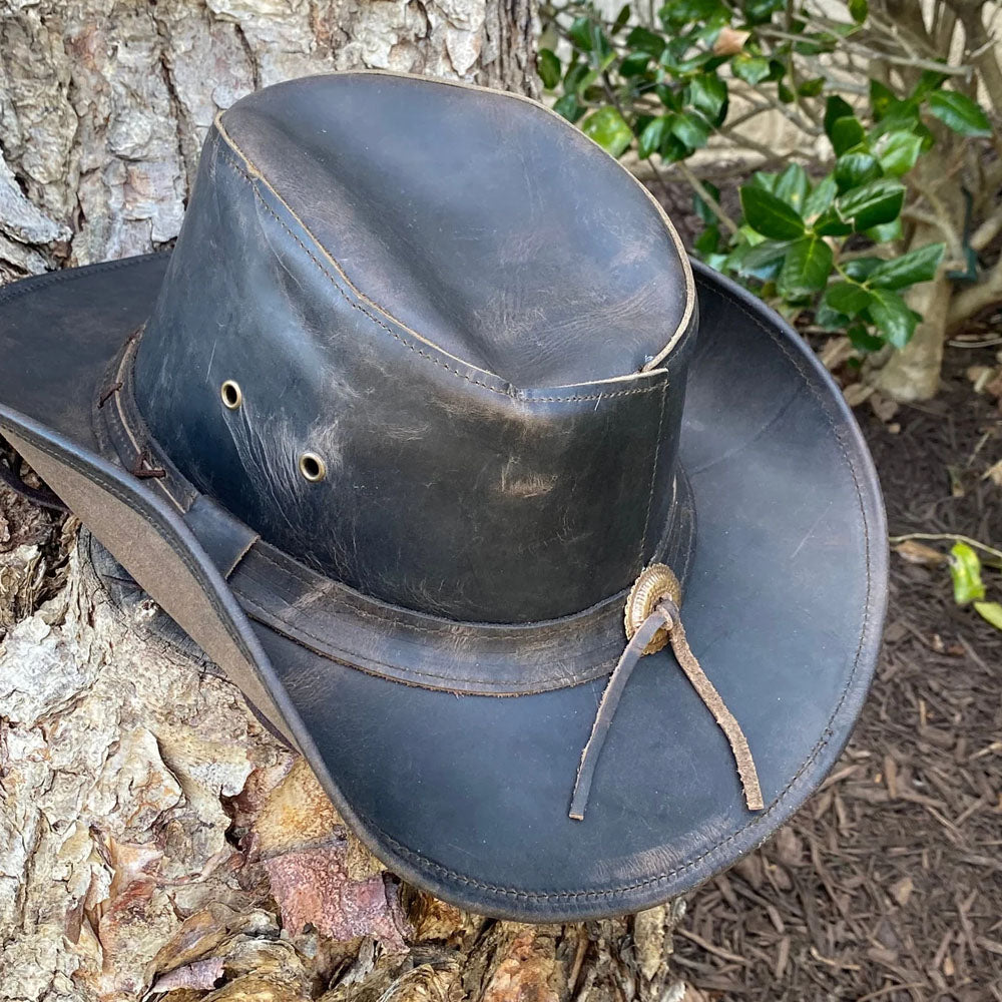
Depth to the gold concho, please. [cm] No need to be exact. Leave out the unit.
52

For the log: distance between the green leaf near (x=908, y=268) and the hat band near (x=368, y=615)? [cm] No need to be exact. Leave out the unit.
42

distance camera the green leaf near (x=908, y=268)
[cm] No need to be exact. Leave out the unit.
79

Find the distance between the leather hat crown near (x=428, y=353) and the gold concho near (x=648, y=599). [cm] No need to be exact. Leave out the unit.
12

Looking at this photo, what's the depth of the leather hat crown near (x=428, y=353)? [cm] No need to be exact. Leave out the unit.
45

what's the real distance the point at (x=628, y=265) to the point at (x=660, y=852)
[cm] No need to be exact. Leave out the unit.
19

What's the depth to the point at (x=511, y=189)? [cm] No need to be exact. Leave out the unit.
53

